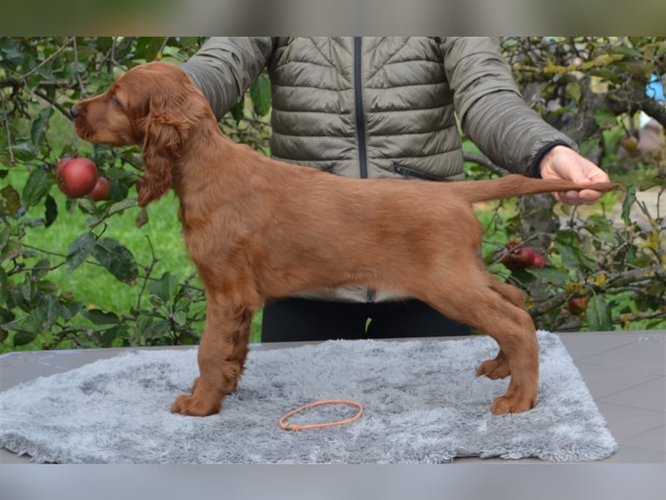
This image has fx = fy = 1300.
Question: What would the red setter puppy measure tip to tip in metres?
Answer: Best guess, 0.61 m.

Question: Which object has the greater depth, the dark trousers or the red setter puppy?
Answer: It would be the dark trousers.

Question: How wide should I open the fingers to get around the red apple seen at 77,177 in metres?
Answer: Somewhere near 0.06 m.

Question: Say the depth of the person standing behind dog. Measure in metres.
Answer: Roughly 1.89 m.

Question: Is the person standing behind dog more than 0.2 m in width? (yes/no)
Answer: Yes

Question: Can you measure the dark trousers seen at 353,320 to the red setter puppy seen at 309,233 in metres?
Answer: I'd say 0.52 m.

